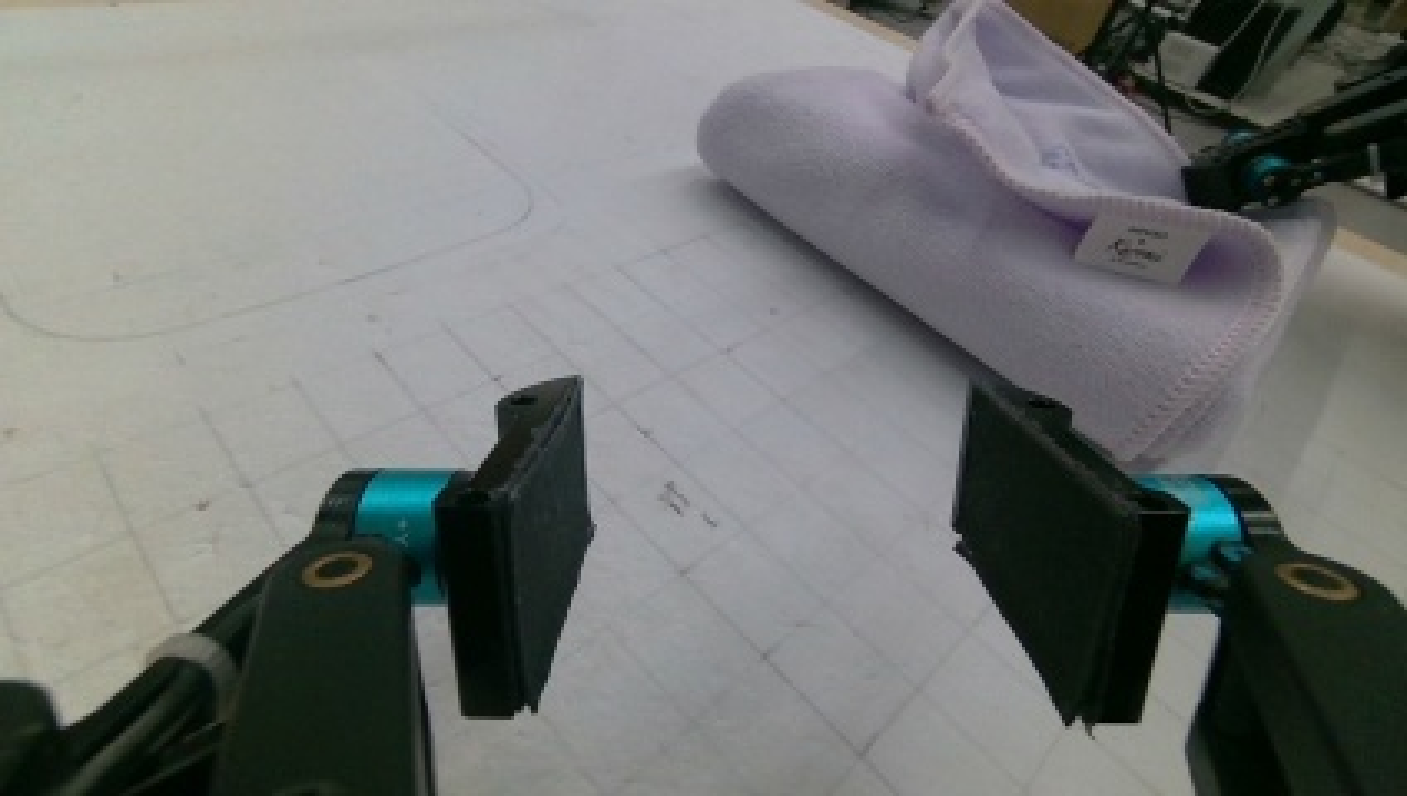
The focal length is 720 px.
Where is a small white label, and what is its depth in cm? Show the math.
Pixel: (1146, 250)
Opposite edges: (1086, 237), (1193, 259)
Size in the image = √((1193 − 1086)² + (259 − 237)²) = 109 px
Physical size ≈ 2.8 cm
Depth = focal length × physical size / size in the image = 720 × 2.8 / 109 = 18.5 cm
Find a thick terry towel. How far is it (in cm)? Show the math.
Pixel: (944, 180)
Opposite edges: (848, 71), (1261, 361)
Size in the image = √((1261 − 848)² + (361 − 71)²) = 505 px
Physical size ≈ 16.7 cm
Depth = focal length × physical size / size in the image = 720 × 16.7 / 505 = 23.8 cm
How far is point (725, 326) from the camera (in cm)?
21.6
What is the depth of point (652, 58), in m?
0.38
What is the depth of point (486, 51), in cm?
34.1
